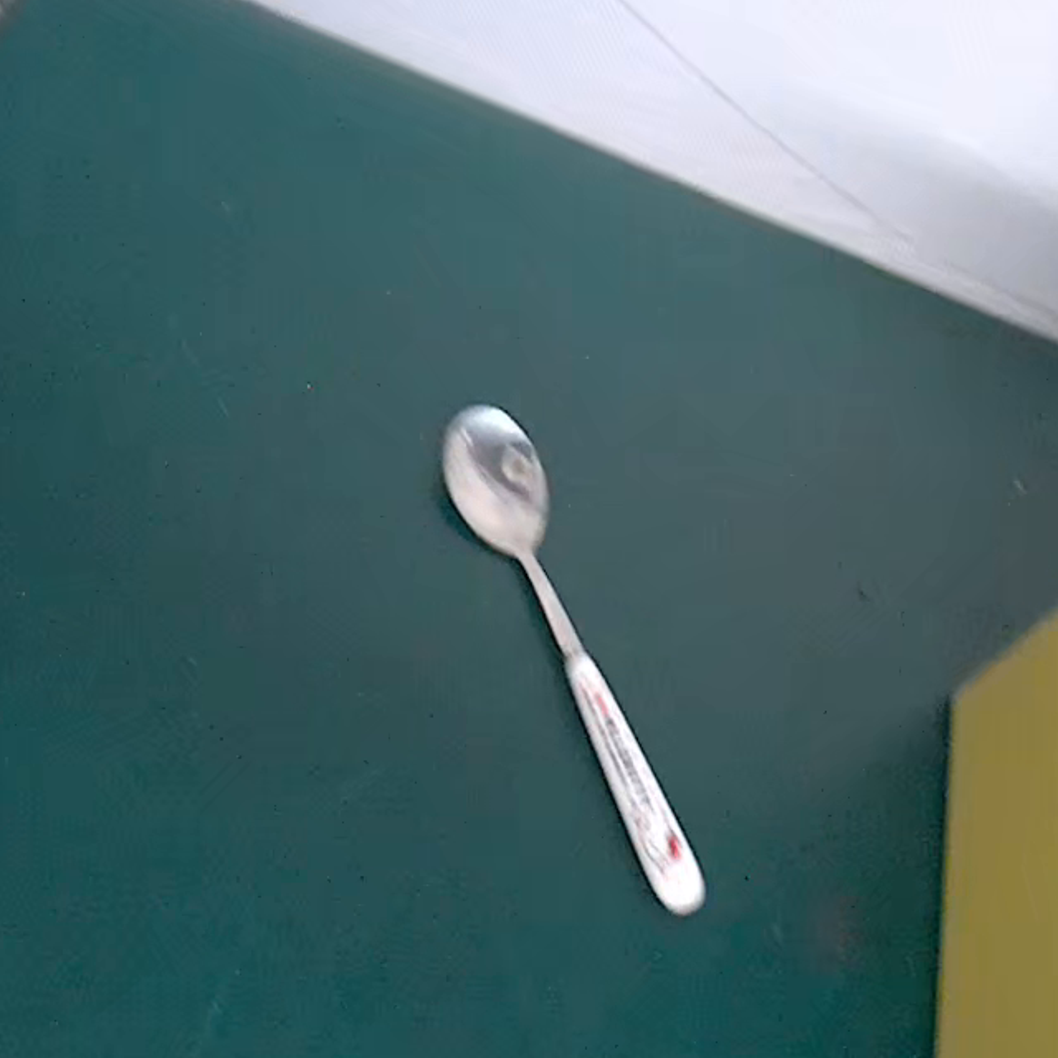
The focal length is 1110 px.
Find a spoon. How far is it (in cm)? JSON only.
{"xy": [493, 473], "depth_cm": 38.8}
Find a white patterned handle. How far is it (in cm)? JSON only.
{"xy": [670, 867], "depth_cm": 34.1}
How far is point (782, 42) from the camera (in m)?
0.457
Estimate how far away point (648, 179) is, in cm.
49.6
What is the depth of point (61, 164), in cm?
43.5
